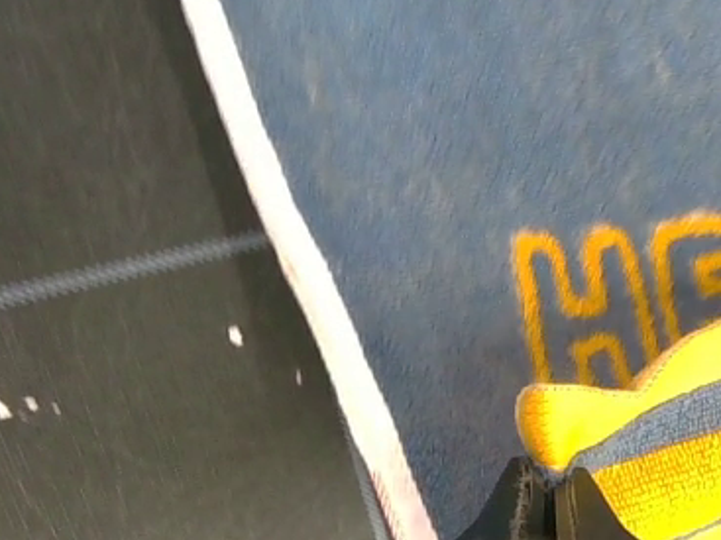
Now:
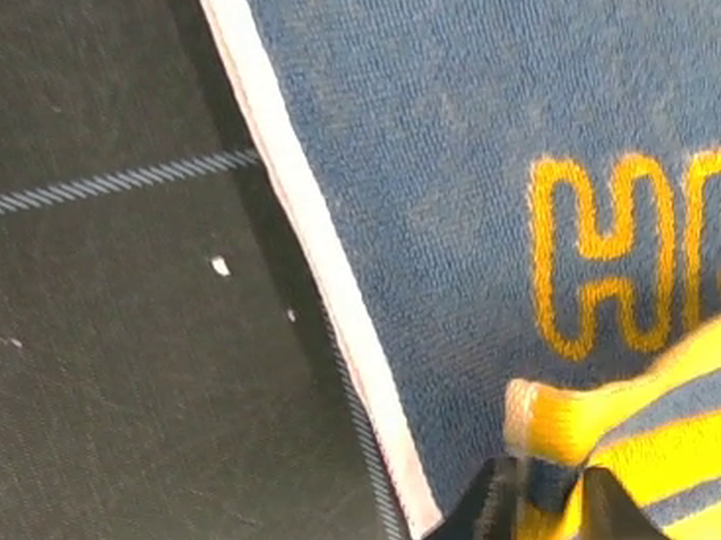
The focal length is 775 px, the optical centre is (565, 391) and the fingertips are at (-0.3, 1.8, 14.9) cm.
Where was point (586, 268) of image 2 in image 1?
[571, 325]
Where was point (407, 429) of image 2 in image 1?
[409, 475]
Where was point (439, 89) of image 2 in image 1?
[428, 173]
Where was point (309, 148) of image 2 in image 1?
[312, 227]
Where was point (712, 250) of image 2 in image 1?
[686, 305]
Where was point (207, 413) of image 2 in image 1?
[223, 467]
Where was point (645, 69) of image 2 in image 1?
[611, 152]
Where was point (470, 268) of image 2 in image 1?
[464, 328]
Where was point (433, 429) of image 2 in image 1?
[428, 476]
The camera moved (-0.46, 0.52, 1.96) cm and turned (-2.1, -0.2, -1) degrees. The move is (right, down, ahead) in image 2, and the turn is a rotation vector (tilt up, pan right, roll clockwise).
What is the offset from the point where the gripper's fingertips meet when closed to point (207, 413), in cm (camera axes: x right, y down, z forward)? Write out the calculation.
Match in image 1: (223, 467)
Lens distortion: small
Corrected for the turn = (223, 467) rotated by (2.1, 0.2, 1) degrees = (226, 432)
Parallax in x = 226 - 207 = 19 px
Pixels from centre = 226 - 565 = -339 px
Depth = (focal length * move right - pixels from centre * move ahead) / parallax = (775 * (-0.46) - (-339) * 1.96) / 19 = (-356.5 - (-664.44)) / 19 = 307.94 / 19 = 16.2 cm
Right of the camera = (x - centre x) * depth / focal length = (207 - 565) * 16.2 / 775 = -7.5 cm
Down from the camera = (y - centre y) * depth / focal length = (413 - 391) * 16.2 / 775 = 0.5 cm
From the fingertips = (right, down, depth) - fingertips = (-7.5, 0.5, 16.2) - (-0.3, 1.8, 14.9) = (-7.2, -1.3, 1.3) cm
Would closing now pinch that exact spot? no
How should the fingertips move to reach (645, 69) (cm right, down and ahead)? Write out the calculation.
Match in image 1: (611, 152)
Lens distortion: small
Corrected for the turn = (611, 152) rotated by (2.1, 0.2, 1) degrees = (619, 121)
Parallax in y = 121 - 69 = 52 px
Pixels from centre = 121 - 391 = -270 px
Depth = (focal length * move down - pixels from centre * move ahead) / parallax = (775 * 0.52 - (-270) * 1.96) / 52 = (403 - (-529.2)) / 52 = 932.2 / 52 = 17.9 cm
Right of the camera = (x - centre x) * depth / focal length = (645 - 565) * 17.9 / 775 = 1.8 cm
Down from the camera = (y - centre y) * depth / focal length = (69 - 391) * 17.9 / 775 = -7.4 cm
From the fingertips = (right, down, depth) - fingertips = (1.8, -7.4, 17.9) - (-0.3, 1.8, 14.9) = (2.1, -9.2, 3.0) cm
Would closing now pinch that exact spot? no
